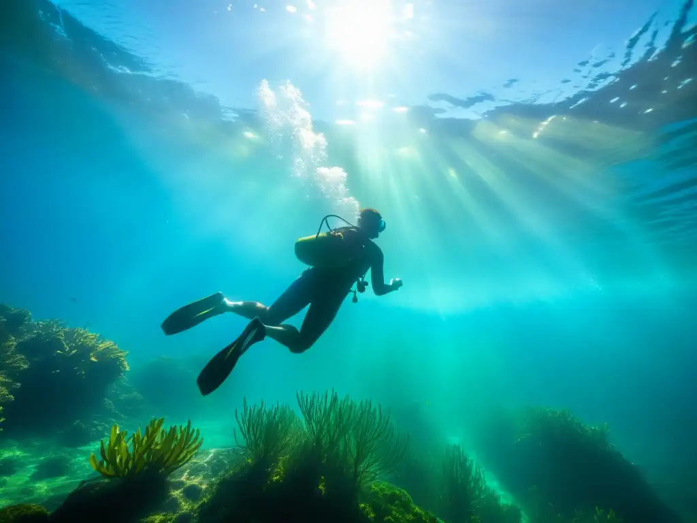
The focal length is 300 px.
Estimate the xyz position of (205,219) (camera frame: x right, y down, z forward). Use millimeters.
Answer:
(-17208, -5027, 35500)

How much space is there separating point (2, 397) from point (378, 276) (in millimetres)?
10578

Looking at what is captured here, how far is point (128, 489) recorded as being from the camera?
392cm

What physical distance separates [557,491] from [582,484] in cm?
99

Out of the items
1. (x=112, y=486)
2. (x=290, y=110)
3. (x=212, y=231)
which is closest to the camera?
(x=112, y=486)

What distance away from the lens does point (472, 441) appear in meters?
20.1

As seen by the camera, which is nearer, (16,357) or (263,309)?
(263,309)

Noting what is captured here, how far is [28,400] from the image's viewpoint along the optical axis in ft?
31.0

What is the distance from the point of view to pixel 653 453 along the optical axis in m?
20.8

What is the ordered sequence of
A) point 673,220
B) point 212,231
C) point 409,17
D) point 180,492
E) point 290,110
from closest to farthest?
point 180,492
point 409,17
point 290,110
point 673,220
point 212,231

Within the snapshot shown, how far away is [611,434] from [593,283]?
24098 millimetres

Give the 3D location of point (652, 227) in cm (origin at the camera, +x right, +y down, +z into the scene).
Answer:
(2149, -238, 2091)

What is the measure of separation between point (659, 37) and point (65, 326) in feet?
80.0

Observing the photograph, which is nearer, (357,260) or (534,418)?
(357,260)

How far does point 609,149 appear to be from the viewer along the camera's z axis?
1360 centimetres

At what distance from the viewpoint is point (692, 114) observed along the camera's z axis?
11188mm

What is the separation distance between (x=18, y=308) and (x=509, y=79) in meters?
22.2

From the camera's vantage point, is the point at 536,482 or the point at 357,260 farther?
the point at 536,482

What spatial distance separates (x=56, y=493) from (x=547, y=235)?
29.2 m

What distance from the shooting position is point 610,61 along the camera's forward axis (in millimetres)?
9844

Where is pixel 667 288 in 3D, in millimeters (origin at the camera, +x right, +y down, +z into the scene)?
(45816, 3863, 42469)

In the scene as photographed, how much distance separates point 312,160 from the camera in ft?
62.1

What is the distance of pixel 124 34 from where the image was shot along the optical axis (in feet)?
44.9
